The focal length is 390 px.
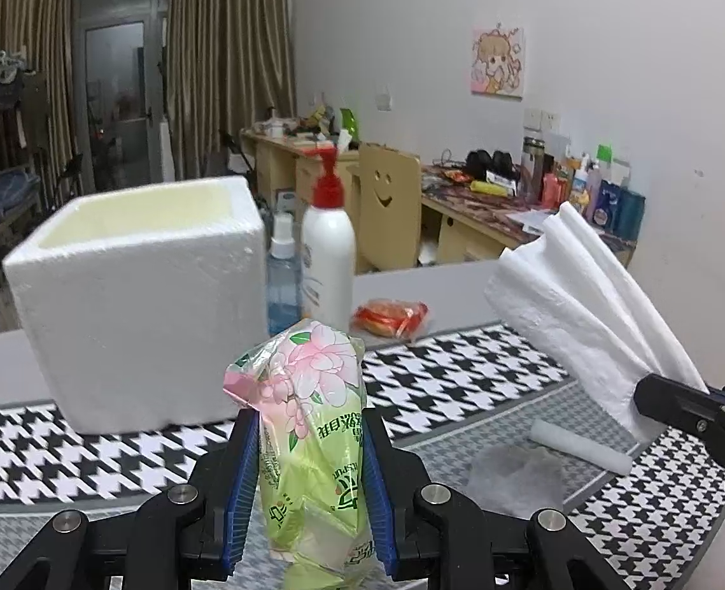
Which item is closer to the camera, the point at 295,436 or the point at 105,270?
the point at 295,436

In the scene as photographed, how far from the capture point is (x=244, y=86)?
10.457ft

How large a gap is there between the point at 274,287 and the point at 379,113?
217.3 cm

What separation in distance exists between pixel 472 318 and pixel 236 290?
0.33 metres

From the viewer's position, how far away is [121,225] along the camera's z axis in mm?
322

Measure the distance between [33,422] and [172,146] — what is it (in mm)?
3525

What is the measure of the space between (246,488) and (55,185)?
385.2 cm

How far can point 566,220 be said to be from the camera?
0.17 m

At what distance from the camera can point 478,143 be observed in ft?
5.21

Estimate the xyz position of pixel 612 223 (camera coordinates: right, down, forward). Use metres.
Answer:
(0.791, -0.228, 1.034)

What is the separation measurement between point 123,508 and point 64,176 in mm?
2686

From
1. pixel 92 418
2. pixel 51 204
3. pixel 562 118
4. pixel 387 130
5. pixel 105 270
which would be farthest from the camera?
pixel 51 204

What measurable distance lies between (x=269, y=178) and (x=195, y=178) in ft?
3.79

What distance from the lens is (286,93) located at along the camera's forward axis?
3.36m

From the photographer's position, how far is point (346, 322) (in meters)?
0.36

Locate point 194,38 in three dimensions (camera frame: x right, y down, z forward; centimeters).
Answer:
(-141.1, -236.6, 275.6)

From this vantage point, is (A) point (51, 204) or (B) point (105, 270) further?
(A) point (51, 204)

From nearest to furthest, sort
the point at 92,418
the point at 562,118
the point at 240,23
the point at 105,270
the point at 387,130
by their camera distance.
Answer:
the point at 105,270 < the point at 92,418 < the point at 562,118 < the point at 387,130 < the point at 240,23

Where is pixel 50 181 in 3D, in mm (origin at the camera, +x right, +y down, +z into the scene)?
(-2755, -1093, 2604)

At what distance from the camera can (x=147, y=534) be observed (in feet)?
0.19

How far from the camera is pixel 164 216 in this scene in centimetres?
33.8

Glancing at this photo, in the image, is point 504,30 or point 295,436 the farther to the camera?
point 504,30

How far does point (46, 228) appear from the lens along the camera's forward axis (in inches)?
8.95
